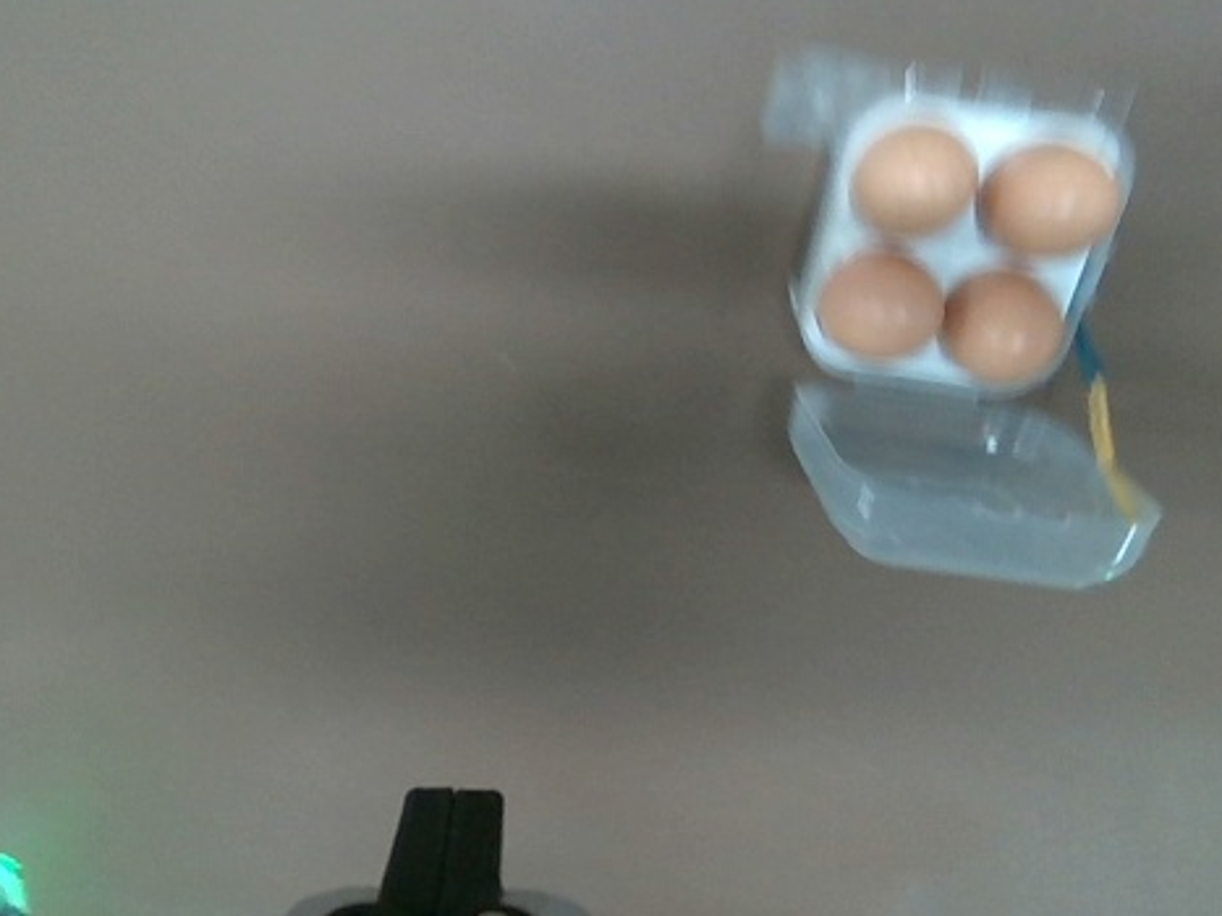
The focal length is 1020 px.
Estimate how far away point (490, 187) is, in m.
0.396
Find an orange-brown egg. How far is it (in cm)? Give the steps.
Position in the image: (1050, 200)
Edges: (1051, 145), (1051, 255)
Apparent size = 255 - 145 = 110 px
Real size ≈ 3.9 cm
Distance = focal length * real size / apparent size = 1020 * 3.9 / 110 = 36.2 cm
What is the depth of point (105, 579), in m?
0.485
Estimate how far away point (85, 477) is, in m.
0.460
